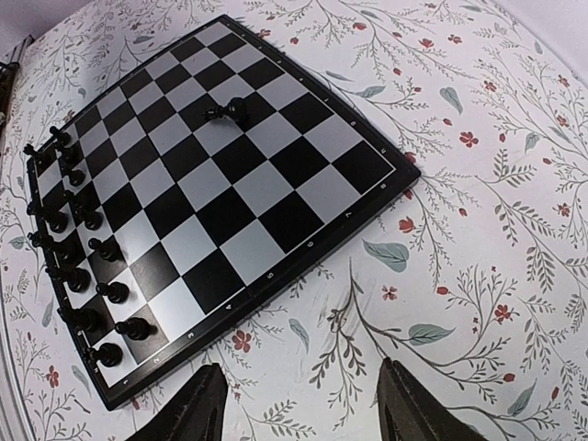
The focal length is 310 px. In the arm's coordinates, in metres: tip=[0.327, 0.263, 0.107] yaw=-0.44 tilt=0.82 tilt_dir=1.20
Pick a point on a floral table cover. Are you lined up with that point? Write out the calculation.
Floral table cover: pixel (462, 285)
Where the gripper would land if it went straight down: (311, 357)
Error right in the picture ≈ 0.106 m
Error up in the picture ≈ 0.039 m
Picture right, in the arm's axes = (cos(yaw), sin(yaw)) = (cos(-0.44), sin(-0.44)) = (0.905, -0.426)
Picture up, in the arm's axes = (-sin(yaw), cos(yaw)) = (0.426, 0.905)
Move = error right × picture right + error up × picture up = 0.106 × (0.905, -0.426) + 0.039 × (0.426, 0.905) = (0.113, -0.010) m
New position = tip + move = (0.327, 0.263) + (0.113, -0.010) = (0.440, 0.253) m
Length of the move = √(0.113² + (-0.010)²) = 0.113 m
Lined up (within 0.02 m)? 0.113 ≥ 0.02, so no
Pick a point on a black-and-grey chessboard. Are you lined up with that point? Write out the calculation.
Black-and-grey chessboard: pixel (219, 209)
Where the gripper would land if it went straight down: (311, 357)
Error right in the picture ≈ -0.059 m
Error up in the picture ≈ 0.098 m
Picture right, in the arm's axes = (cos(yaw), sin(yaw)) = (cos(-0.44), sin(-0.44)) = (0.905, -0.426)
Picture up, in the arm's axes = (-sin(yaw), cos(yaw)) = (0.426, 0.905)
Move = error right × picture right + error up × picture up = -0.059 × (0.905, -0.426) + 0.098 × (0.426, 0.905) = (-0.012, 0.114) m
New position = tip + move = (0.327, 0.263) + (-0.012, 0.114) = (0.315, 0.377) m
Length of the move = √((-0.012)² + 0.114²) = 0.115 m
Lined up (within 0.02 m)? 0.115 ≥ 0.02, so no
